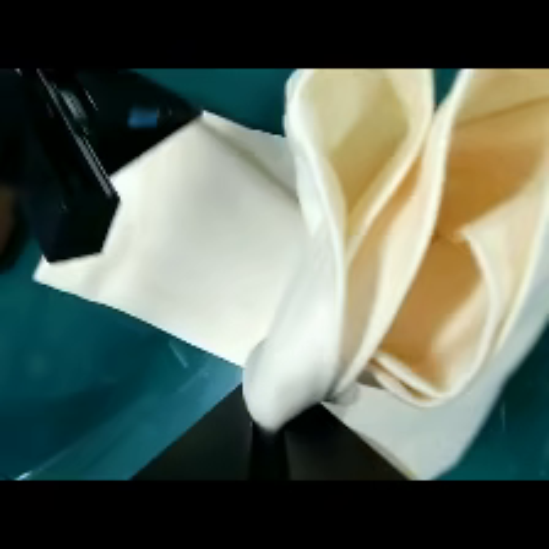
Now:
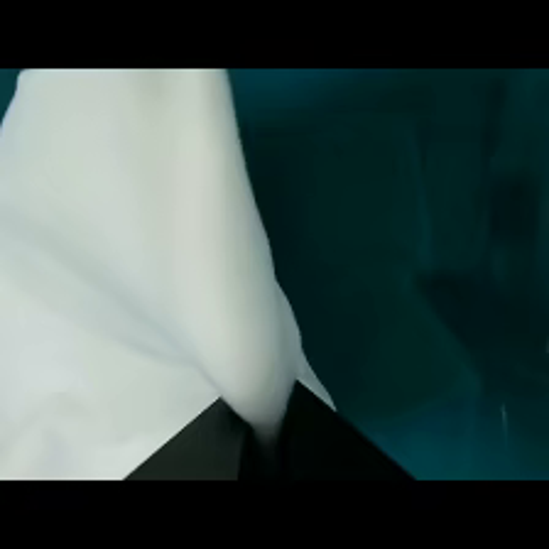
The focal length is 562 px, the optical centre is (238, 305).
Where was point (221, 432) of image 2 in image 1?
on the gripper
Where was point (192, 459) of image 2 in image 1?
on the gripper
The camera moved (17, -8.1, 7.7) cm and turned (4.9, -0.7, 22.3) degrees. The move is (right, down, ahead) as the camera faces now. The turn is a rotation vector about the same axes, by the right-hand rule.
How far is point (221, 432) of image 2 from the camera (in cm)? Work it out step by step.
In image 1: it moves with the camera, so can't triangulate
Depth ≈ 12.7 cm
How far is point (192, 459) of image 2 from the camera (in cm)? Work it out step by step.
In image 1: it moves with the camera, so can't triangulate
Depth ≈ 11.4 cm
